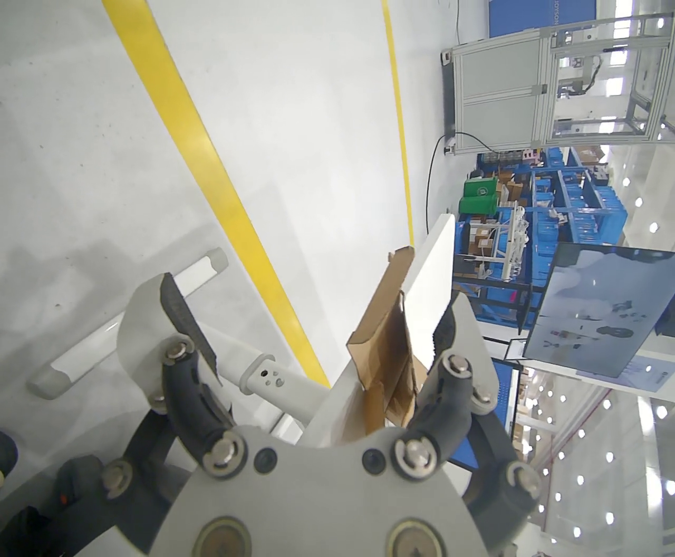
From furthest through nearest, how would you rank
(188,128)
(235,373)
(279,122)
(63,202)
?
(279,122) > (188,128) > (63,202) > (235,373)

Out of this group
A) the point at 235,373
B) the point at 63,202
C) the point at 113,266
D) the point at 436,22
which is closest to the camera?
the point at 235,373

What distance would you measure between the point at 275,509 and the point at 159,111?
0.774 m

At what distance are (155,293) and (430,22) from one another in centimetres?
294.7

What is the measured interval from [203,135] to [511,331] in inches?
144.20

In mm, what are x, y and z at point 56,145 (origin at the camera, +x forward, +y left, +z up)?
(426, 498, 257)

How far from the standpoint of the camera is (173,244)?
63.3cm

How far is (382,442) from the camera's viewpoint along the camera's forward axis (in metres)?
0.062

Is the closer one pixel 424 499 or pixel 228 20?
pixel 424 499

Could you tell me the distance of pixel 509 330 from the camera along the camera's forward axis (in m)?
3.035

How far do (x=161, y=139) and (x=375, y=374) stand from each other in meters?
0.702

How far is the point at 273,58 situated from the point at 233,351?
93.6 cm

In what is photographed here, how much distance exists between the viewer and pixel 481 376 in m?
0.088

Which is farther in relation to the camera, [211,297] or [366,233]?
[366,233]

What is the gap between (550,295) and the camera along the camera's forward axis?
2.044 meters

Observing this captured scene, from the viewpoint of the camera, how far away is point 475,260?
260.9 centimetres

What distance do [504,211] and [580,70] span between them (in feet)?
6.520

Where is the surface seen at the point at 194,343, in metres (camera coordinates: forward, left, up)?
(0.092, 0.047, -0.022)

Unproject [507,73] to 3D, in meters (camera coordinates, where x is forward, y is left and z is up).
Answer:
(2.110, -1.669, 1.897)

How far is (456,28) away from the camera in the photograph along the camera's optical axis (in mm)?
2539

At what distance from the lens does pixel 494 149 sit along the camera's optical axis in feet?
8.372

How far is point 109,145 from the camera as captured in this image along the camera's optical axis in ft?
1.627

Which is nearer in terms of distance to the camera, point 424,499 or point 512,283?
point 424,499
